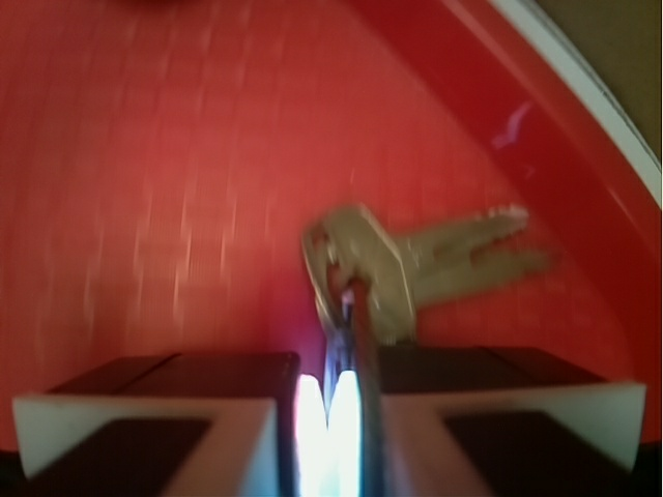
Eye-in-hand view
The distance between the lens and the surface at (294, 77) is 8.8 cm.
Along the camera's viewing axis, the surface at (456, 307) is 8.4 cm out.
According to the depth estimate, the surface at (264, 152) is 8.4 cm from the camera.
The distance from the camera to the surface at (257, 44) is 8.7 cm.
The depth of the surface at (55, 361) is 7.0 cm.
